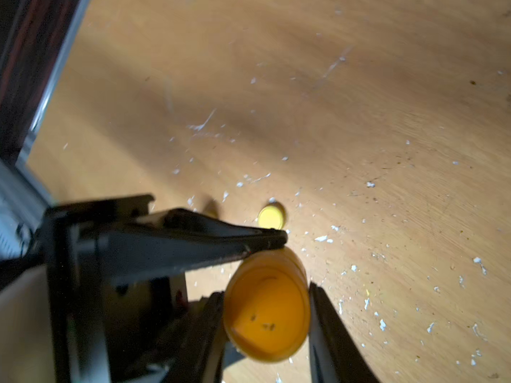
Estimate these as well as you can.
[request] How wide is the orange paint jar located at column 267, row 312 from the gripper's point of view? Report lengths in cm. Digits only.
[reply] 3.0
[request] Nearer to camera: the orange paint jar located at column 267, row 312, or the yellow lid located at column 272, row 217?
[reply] orange paint jar
